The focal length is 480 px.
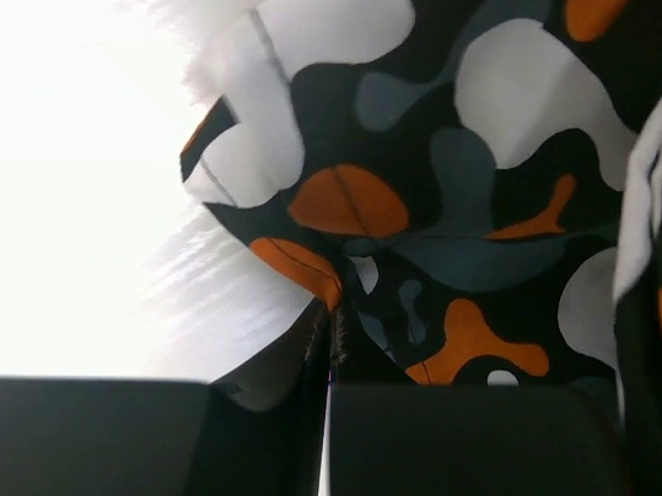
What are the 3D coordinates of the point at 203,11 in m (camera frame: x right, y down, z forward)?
(-0.029, -0.054, 0.109)

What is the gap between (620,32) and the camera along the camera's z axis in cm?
10.6

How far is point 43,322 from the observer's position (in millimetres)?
143

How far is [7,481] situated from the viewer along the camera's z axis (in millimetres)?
31

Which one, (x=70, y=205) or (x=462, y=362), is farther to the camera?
(x=462, y=362)

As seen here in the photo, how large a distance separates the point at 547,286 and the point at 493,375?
0.109 feet

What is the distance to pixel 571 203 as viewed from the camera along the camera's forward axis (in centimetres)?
12.5

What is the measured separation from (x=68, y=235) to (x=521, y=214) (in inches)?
4.78

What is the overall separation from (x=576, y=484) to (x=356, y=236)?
10.5 cm

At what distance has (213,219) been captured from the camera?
13.3 centimetres

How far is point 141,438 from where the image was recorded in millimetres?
33

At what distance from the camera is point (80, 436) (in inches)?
1.30

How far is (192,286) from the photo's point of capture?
5.59 inches

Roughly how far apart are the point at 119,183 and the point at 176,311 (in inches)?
1.63

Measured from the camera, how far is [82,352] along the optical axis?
0.15 meters

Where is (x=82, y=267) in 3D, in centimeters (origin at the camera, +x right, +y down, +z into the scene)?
(-6.9, 0.5, 13.6)

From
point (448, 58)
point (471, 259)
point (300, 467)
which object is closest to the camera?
point (300, 467)

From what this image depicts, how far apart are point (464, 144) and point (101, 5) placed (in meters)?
0.09

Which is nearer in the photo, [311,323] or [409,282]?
[311,323]

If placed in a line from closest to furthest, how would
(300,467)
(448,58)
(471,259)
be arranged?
(300,467)
(448,58)
(471,259)

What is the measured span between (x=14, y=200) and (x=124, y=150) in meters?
0.03

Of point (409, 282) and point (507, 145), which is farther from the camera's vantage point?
point (409, 282)

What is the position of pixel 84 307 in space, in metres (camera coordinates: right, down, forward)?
(-0.071, 0.017, 0.142)
